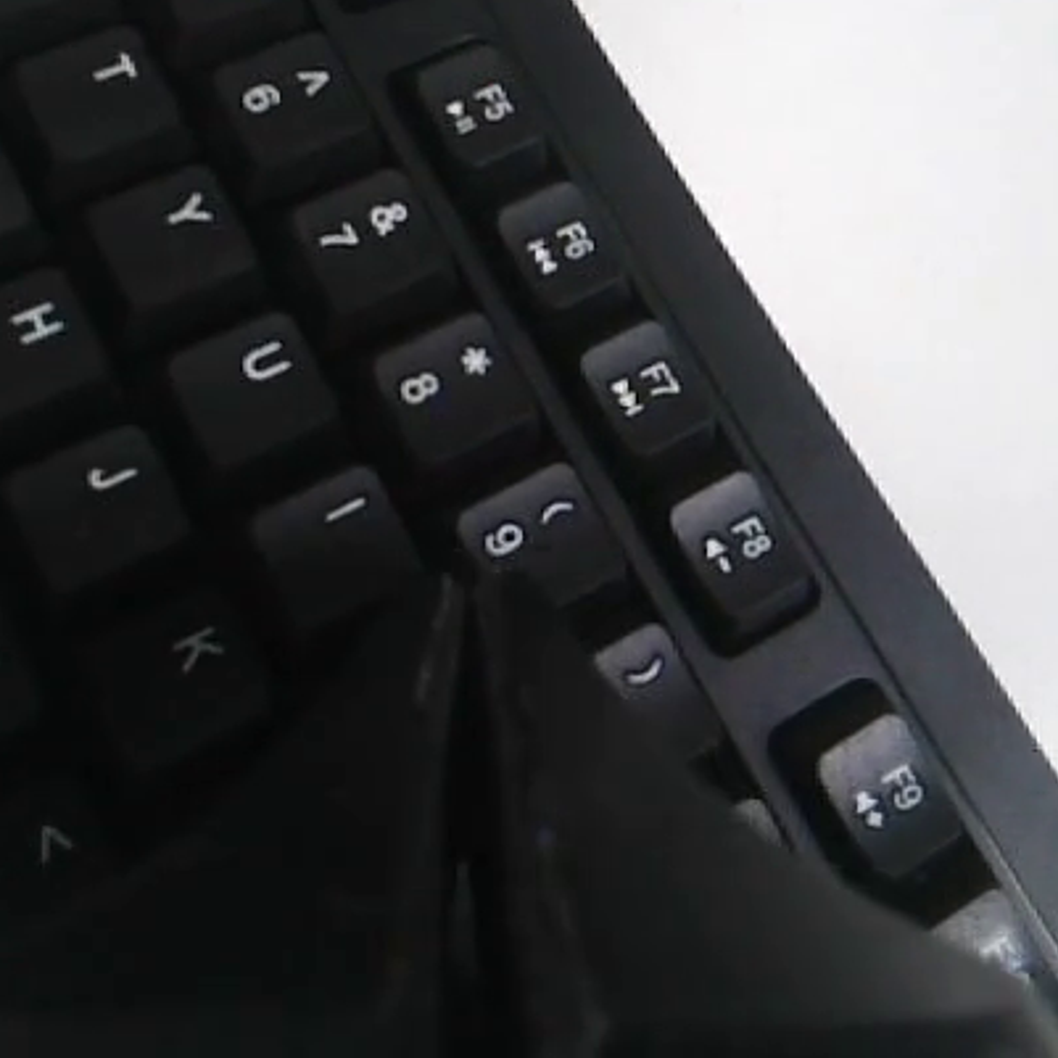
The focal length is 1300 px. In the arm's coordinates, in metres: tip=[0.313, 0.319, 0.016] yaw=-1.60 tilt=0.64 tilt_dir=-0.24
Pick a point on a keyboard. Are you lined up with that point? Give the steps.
Keyboard: at (154, 241)
Going straight down, the gripper lands at: (449, 737)
Gap right in the image ≈ -0.032 m
Gap up in the image ≈ 0.051 m
Image right, in the arm's axes = (cos(yaw), sin(yaw)) = (cos(-1.60), sin(-1.60)) = (-0.029, -1.000)
Image up, in the arm's axes = (-sin(yaw), cos(yaw)) = (1.000, -0.029)
Move = gap right · image right + gap up · image up = -0.032 · (-0.029, -1.000) + 0.051 · (1.000, -0.029) = (0.052, 0.031) m
Goal = tip + move = (0.313, 0.319) + (0.052, 0.031) = (0.365, 0.350) m
Length of the move = √(0.052² + 0.031²) = 0.061 m
Lined up (within 0.02 m)? 0.061 ≥ 0.02, so no
